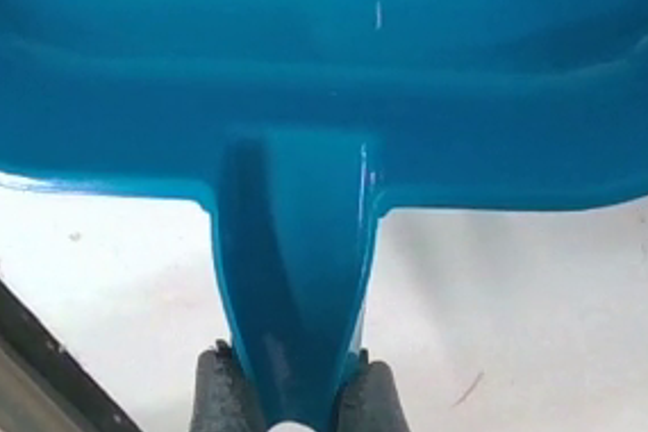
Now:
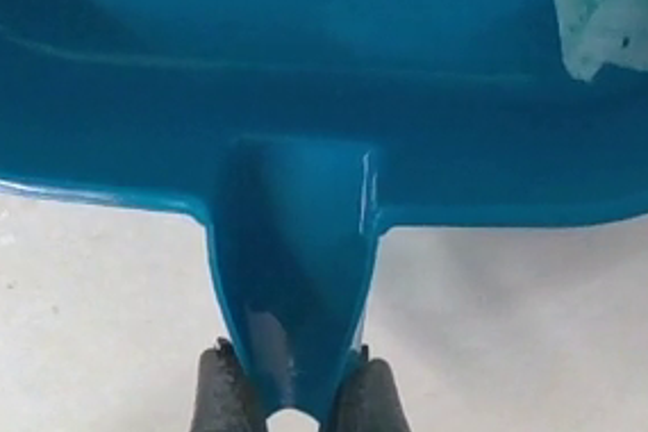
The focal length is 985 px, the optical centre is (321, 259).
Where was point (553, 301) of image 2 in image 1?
out of view
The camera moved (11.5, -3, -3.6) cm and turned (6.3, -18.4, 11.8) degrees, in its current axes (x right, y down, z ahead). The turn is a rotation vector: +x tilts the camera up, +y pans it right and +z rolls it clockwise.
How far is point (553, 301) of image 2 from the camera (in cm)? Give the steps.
Same point in image 1: out of view, so can't triangulate
Estimated depth ≈ 17.2 cm
